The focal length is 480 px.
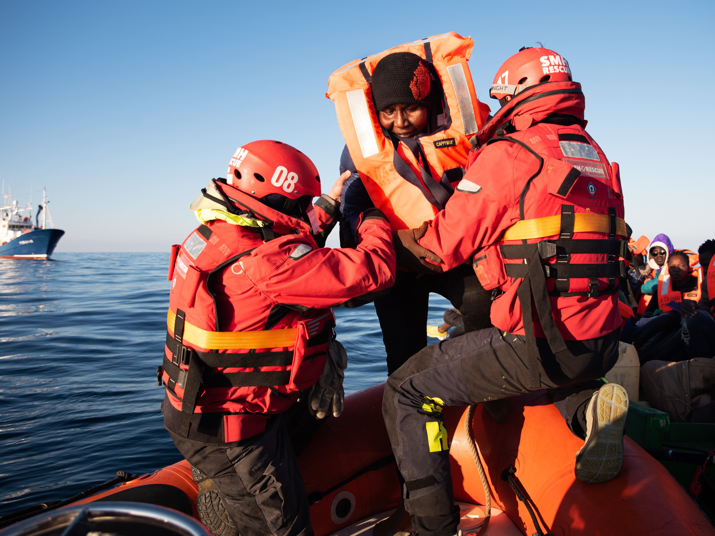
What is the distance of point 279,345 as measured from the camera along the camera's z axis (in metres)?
2.06

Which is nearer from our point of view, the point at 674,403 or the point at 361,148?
the point at 361,148

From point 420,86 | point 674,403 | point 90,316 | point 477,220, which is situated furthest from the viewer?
point 90,316

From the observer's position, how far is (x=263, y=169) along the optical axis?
6.96ft

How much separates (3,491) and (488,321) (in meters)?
4.71

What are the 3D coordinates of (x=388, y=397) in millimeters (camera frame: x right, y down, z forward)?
(147, 618, 2256)

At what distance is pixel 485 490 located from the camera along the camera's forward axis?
254 centimetres

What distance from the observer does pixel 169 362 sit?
7.00 ft

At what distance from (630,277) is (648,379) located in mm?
4862

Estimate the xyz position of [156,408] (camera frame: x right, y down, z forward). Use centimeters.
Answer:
(-265, 186, 638)

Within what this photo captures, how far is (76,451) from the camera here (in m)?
5.14

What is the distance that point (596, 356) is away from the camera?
1958mm

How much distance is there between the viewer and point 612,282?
1.98m

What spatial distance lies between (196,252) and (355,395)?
1530 millimetres

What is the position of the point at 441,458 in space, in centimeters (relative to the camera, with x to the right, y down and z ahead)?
(38, 85, 213)

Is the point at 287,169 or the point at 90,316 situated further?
the point at 90,316

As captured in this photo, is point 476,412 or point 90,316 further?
point 90,316

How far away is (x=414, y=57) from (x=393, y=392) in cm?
177

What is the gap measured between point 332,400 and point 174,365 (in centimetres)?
77

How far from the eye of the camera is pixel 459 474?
2776 millimetres

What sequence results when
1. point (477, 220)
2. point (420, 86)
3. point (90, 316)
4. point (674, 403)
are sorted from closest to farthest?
point (477, 220) < point (420, 86) < point (674, 403) < point (90, 316)

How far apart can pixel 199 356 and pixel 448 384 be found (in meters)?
1.08

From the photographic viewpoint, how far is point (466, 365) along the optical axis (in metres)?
2.08
